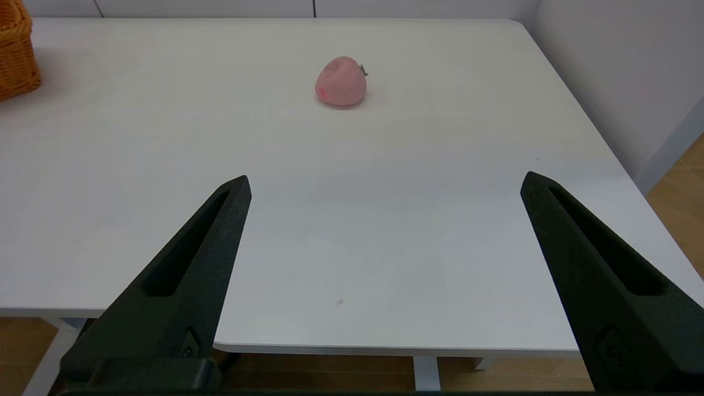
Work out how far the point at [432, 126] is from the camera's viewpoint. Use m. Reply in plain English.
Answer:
Measured from the camera, the point at [432, 126] is 0.391 metres away.
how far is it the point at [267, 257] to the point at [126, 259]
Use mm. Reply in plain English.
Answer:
The estimated distance from the point at [126, 259] to the point at [267, 257] is 111 millimetres.
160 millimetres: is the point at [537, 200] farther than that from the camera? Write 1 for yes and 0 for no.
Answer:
0
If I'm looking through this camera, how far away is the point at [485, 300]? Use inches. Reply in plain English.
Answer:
From the viewpoint of this photo, the point at [485, 300] is 10.1 inches away.
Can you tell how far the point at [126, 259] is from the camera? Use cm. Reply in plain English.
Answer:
Looking through the camera, the point at [126, 259] is about 27.2 centimetres away.
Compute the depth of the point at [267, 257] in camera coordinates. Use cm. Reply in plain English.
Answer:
Along the camera's viewing axis, the point at [267, 257] is 27.6 centimetres out.
